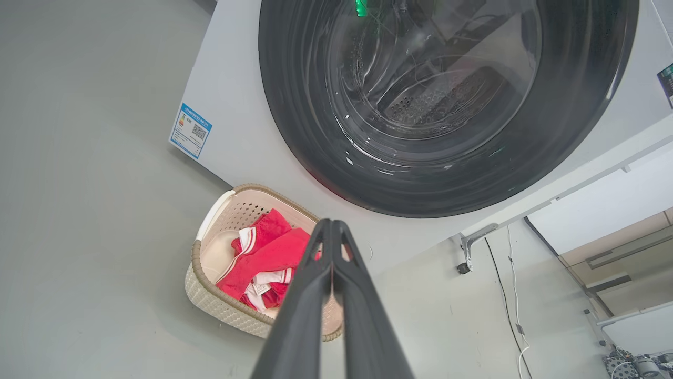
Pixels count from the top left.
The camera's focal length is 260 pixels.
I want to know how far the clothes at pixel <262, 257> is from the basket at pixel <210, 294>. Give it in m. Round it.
0.10 m
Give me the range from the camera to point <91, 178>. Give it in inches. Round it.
17 in
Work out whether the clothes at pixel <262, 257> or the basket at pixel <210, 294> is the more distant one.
The clothes
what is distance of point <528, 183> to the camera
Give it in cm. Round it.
37 cm
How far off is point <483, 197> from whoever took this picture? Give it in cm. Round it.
41 cm
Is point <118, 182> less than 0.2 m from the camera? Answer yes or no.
No
